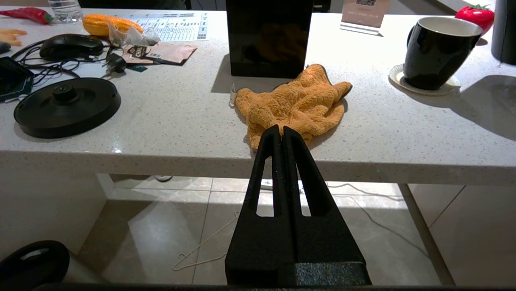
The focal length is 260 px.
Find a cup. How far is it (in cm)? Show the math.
Position in the image: (437, 52)
Endpoints: (409, 34), (461, 65)
Size in the image = √((461 − 409)² + (65 − 34)²) = 61 px
Physical size ≈ 9.7 cm
Depth = focal length × physical size ÷ size in the image = 260 × 9.7 ÷ 61 = 41.3 cm
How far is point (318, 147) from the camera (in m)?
0.358
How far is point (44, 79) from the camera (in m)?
0.470
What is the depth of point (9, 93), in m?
0.425
